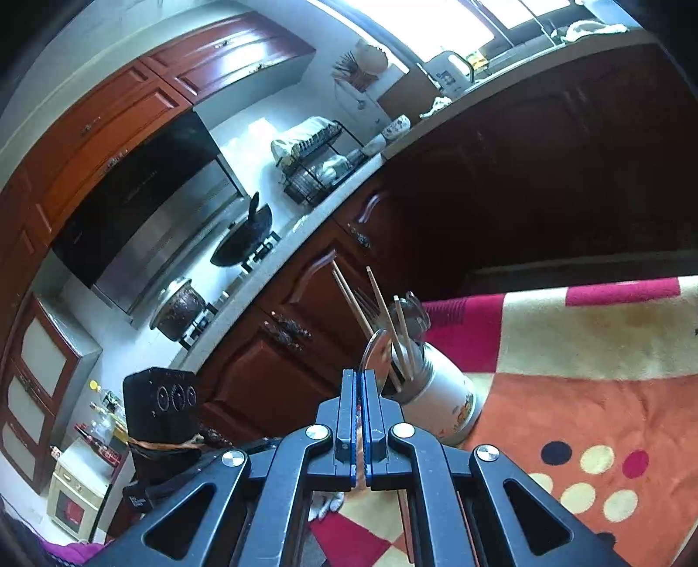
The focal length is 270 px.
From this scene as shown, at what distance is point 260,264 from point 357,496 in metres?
0.68

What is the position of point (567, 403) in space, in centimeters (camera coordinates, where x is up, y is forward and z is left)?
(-10.3, 21.2, -23.8)

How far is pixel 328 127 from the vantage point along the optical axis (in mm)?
1246

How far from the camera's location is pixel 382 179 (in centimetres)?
100.8

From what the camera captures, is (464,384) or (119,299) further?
(119,299)

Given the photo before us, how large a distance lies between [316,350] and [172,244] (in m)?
0.85

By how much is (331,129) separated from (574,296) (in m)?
1.48

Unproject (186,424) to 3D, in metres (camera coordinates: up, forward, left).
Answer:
(-0.092, 0.173, 0.133)

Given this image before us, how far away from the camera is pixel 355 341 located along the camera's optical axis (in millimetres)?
945

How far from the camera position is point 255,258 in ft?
3.44

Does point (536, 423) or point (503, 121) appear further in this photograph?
point (503, 121)

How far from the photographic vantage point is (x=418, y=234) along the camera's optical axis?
110.2 centimetres

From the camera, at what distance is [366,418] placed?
0.289 ft

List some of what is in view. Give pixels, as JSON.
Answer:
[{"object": "spoon bowl", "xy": [376, 354]}]

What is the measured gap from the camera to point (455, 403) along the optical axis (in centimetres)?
27.1

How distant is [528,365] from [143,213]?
135.5 cm

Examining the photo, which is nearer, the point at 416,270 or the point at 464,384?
the point at 464,384

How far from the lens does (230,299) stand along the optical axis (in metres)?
0.77
